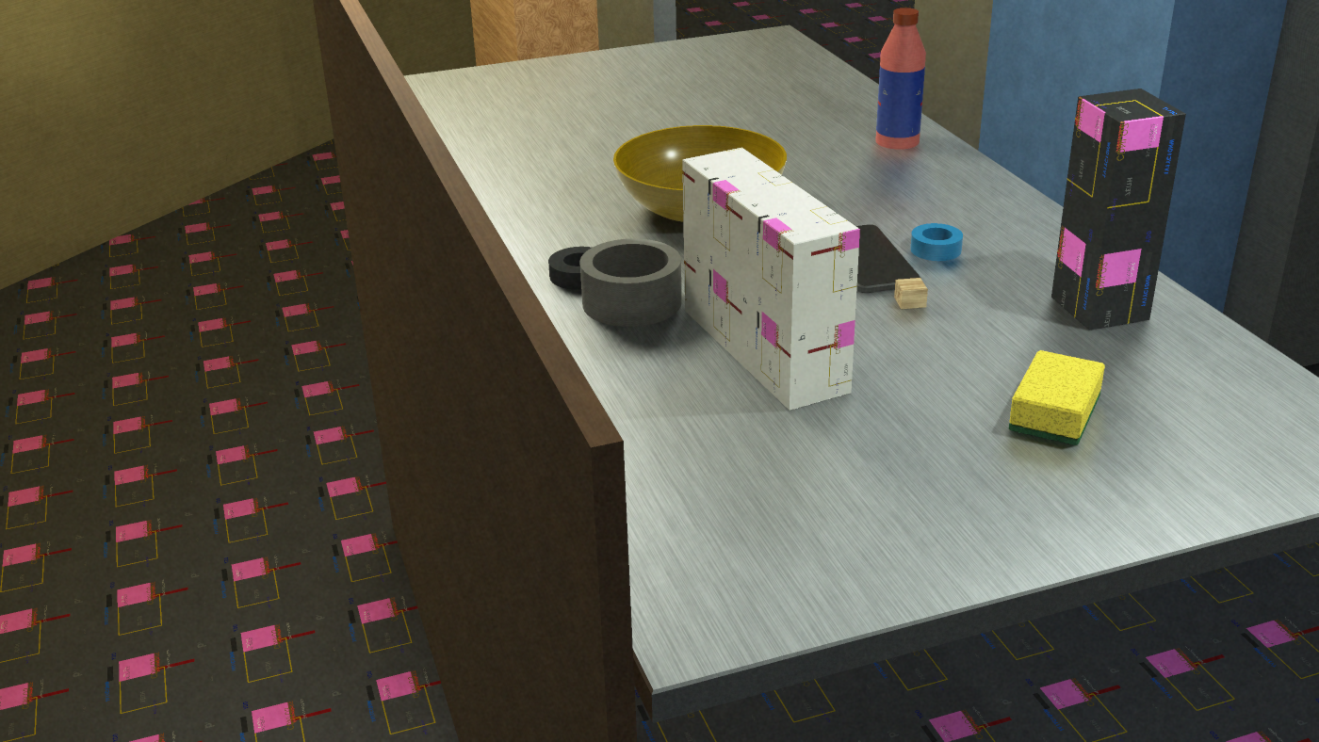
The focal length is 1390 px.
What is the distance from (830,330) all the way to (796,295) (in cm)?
5.5

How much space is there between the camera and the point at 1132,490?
111.7 centimetres

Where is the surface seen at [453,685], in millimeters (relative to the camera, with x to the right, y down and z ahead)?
(-282, 430, 1909)

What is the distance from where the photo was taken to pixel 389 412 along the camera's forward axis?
205.4 cm

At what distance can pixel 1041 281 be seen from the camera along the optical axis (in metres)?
1.43

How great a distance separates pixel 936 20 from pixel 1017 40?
428 millimetres

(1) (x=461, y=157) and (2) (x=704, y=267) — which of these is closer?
(2) (x=704, y=267)

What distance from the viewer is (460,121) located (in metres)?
1.87

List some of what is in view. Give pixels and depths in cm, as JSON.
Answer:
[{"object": "bottle", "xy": [901, 83], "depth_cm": 170.8}]

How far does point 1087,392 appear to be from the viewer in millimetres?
1182

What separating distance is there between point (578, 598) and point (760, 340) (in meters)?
0.40

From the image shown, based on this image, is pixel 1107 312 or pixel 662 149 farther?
pixel 662 149

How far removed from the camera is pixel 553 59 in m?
2.09

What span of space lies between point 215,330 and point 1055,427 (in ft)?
7.60

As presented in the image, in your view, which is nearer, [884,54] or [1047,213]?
[1047,213]

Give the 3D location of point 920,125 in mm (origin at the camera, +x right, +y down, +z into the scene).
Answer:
(341, -320, 1820)

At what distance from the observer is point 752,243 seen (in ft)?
4.00

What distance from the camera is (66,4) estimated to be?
10.582 ft
